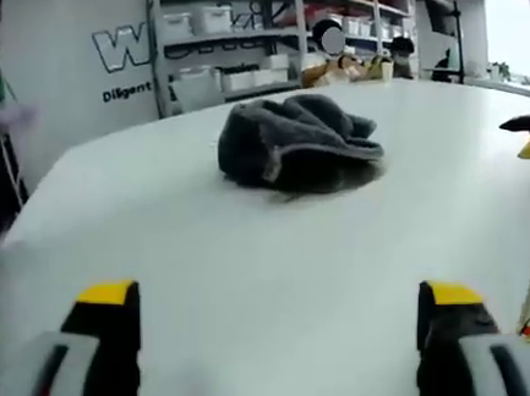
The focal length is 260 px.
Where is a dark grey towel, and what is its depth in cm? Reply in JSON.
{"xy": [300, 143], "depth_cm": 30.1}
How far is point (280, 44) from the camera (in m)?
3.053
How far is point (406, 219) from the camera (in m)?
0.241
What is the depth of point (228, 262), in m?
0.212
